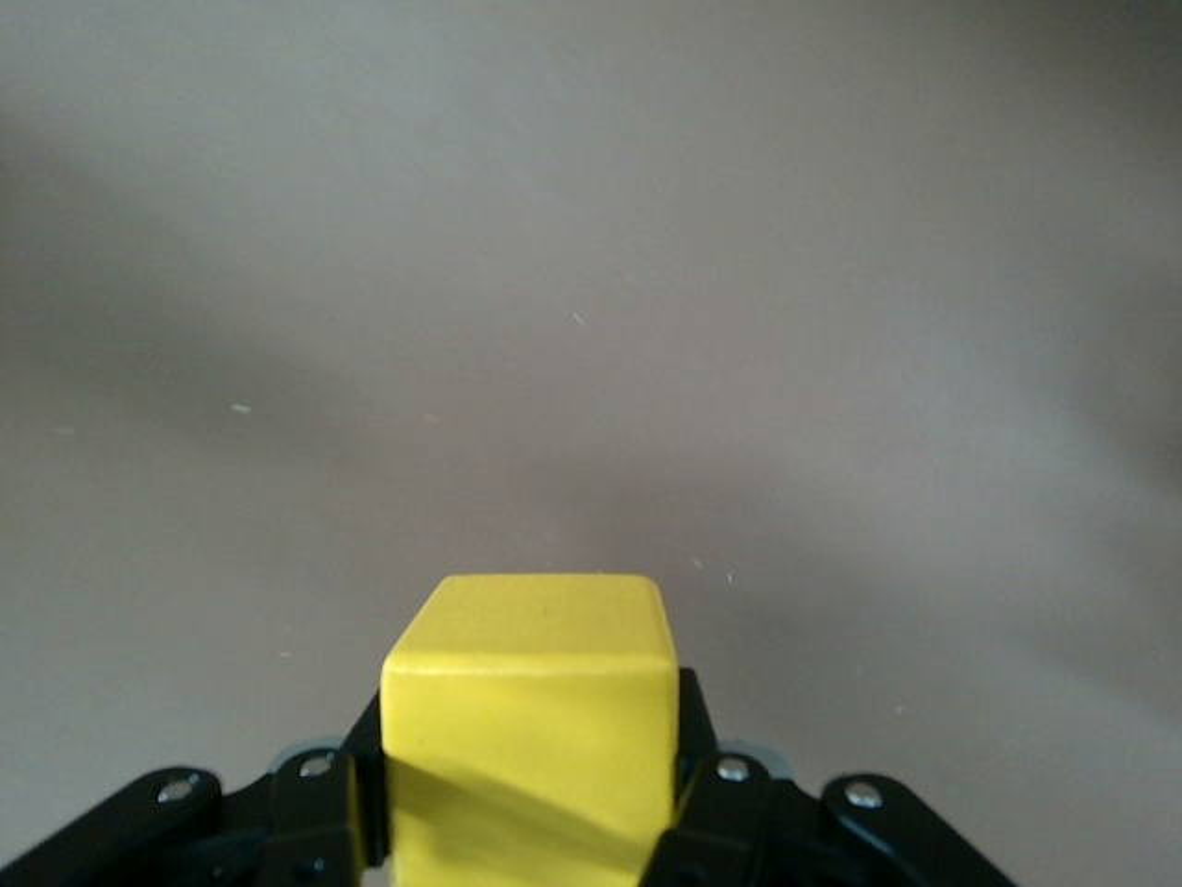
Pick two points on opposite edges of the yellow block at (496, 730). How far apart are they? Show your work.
Real size ≈ 5.0 cm
Edges: (383, 730), (676, 730)
Size in the image = 676 − 383 = 293 px
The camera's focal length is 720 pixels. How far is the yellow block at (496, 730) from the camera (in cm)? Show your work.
Depth = focal length × real size / size in the image = 720 × 5.0 / 293 = 12.3 cm
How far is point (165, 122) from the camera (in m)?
0.371
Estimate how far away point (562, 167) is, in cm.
37.0
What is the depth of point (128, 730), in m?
0.441
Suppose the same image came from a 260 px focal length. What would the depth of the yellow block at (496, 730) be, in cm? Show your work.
Depth = focal length × real size / size in the image = 260 × 5.0 / 293 = 4.4 cm
